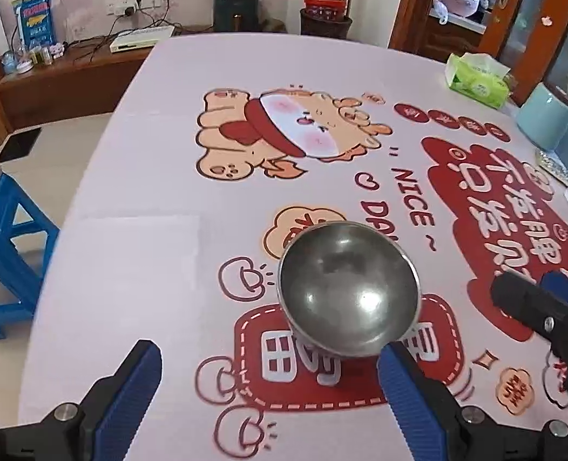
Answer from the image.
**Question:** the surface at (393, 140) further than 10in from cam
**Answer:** Yes

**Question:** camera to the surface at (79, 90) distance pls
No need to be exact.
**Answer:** 146cm.

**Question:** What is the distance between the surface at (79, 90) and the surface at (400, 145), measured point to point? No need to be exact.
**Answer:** The distance is about 176cm.

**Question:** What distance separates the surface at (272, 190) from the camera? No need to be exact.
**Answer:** It's 36cm away.

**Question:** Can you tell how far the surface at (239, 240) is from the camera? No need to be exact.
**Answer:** Somewhere near 32cm.

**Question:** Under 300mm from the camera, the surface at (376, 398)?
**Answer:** Yes

